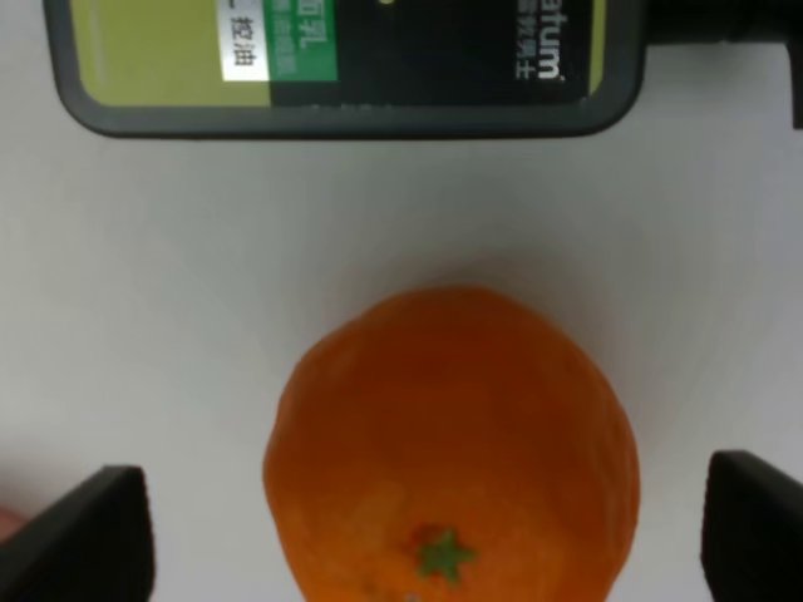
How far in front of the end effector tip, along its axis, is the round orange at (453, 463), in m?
About 0.017 m.
